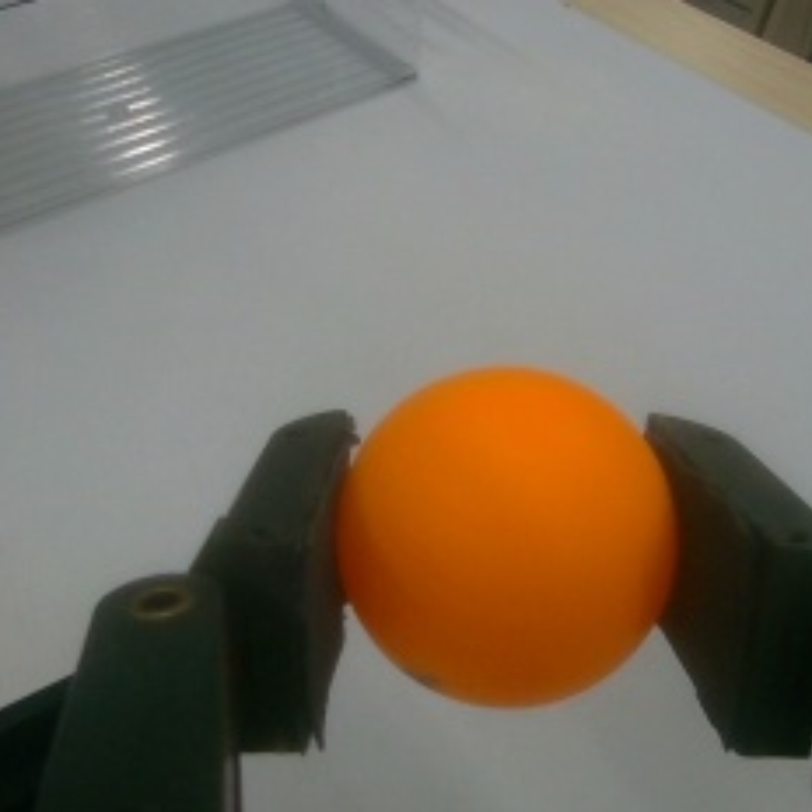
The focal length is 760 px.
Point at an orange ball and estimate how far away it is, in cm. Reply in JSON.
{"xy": [505, 544], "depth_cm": 7.1}
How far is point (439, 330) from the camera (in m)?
0.247
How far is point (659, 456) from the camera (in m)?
0.087
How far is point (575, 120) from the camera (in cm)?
32.5
